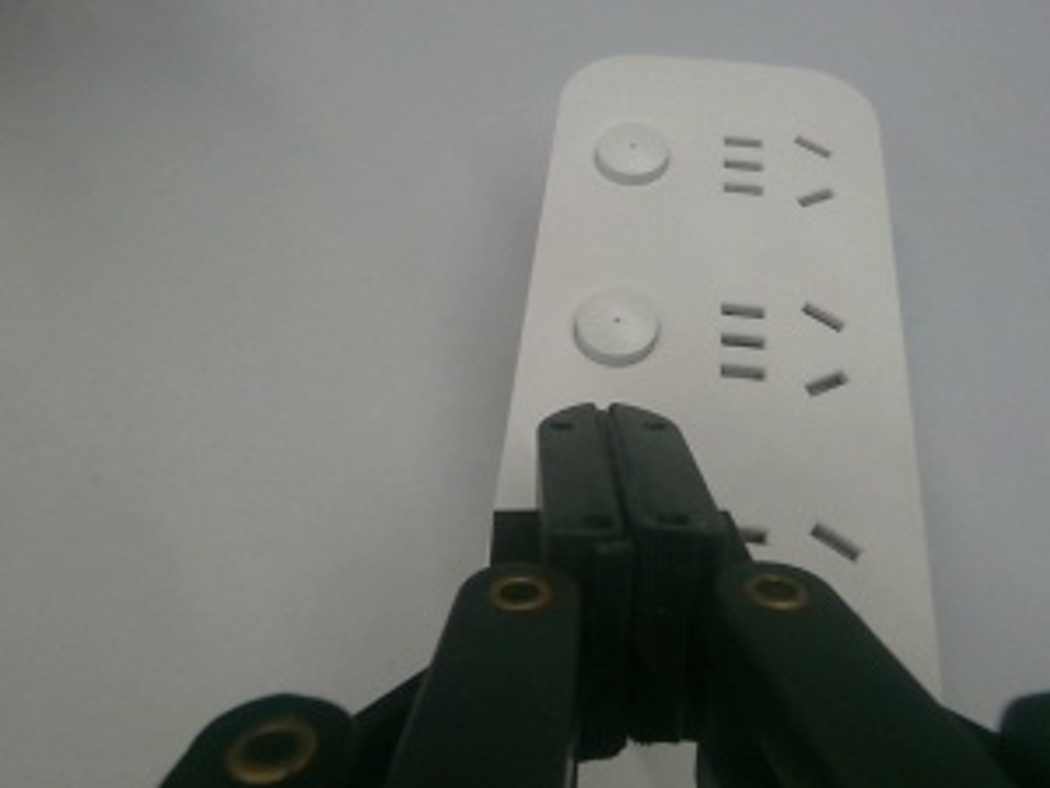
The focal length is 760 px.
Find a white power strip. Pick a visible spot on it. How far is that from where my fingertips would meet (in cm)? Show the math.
Where the fingertips would meet: at (580, 464), depth: about 11.2 cm
White power strip: at (715, 320), depth: about 13.4 cm
Ahead = object depth - fingertip depth = 13.4 - 11.2 = 2.2 cm
Right of the fingertips: about 2.6 cm
Down from the fingertips: about -2.4 cm
Straight-line distance = sqrt(ahead^2 + right^2 + down^2) = sqrt(2.2^2 + 2.6^2 + (-2.4)^2) = 4.2 cm
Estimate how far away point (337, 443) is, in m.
0.160
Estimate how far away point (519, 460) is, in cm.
10.2
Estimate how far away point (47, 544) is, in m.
0.149
